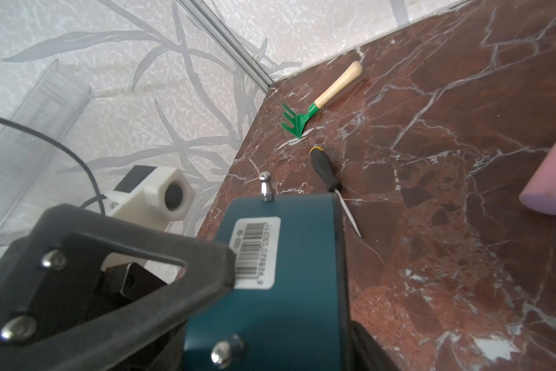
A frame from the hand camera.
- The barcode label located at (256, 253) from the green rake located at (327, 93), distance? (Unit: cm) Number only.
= 38.3
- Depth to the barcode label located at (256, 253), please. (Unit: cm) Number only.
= 8.4
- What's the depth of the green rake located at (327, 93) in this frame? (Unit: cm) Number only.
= 39.7
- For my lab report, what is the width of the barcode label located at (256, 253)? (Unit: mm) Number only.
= 16
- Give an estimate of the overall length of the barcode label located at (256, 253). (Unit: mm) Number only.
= 27
